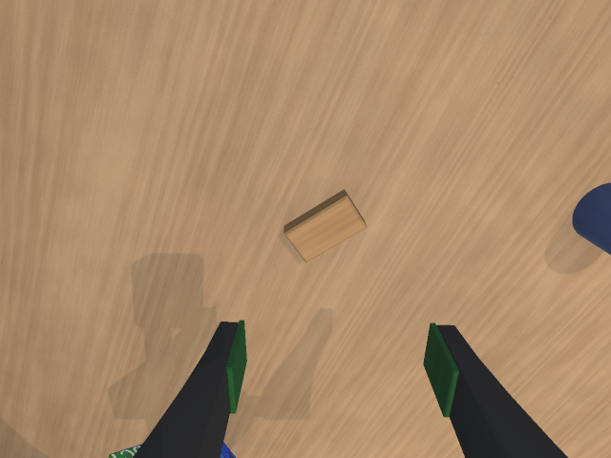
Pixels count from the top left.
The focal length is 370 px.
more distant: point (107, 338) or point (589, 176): point (107, 338)
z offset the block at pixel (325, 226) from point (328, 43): 2.5 centimetres
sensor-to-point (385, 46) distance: 16.7 centimetres
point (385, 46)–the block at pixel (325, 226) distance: 8.7 centimetres
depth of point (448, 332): 11.7 centimetres
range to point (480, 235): 20.8 centimetres
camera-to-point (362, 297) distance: 22.4 centimetres
